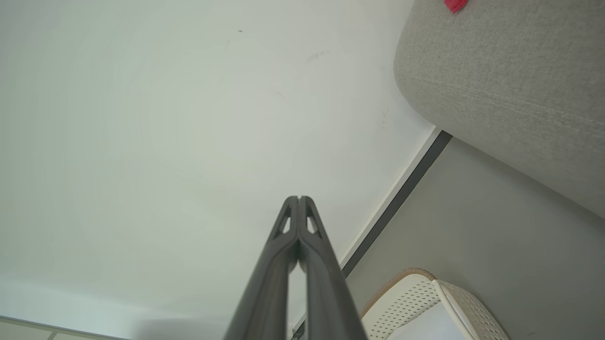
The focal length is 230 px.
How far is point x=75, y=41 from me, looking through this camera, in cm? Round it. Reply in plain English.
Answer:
From the lens, point x=75, y=41 is about 44 cm away.
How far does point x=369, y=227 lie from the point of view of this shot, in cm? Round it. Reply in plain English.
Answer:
Point x=369, y=227 lies at roughly 76 cm from the camera.
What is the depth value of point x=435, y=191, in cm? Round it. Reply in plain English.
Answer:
Point x=435, y=191 lies at roughly 63 cm from the camera.
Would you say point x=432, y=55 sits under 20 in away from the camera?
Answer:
yes
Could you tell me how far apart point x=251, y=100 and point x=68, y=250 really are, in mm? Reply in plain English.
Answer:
Straight-line distance, point x=251, y=100 to point x=68, y=250: 777 mm.
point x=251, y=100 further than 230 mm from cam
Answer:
yes
